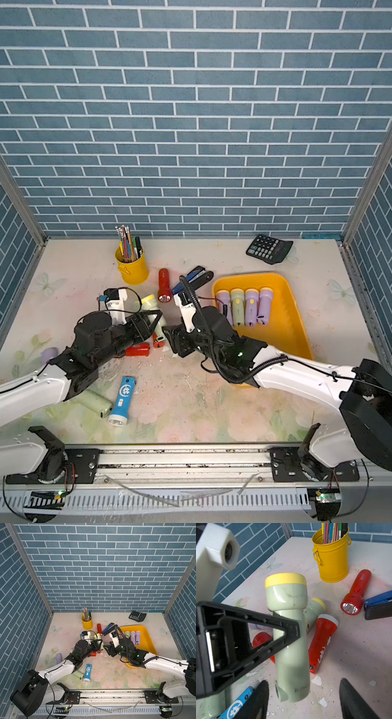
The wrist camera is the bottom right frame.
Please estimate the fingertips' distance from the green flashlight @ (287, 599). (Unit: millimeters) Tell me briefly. The separation between the fingertips and the green flashlight @ (287, 599) measures 66 mm.
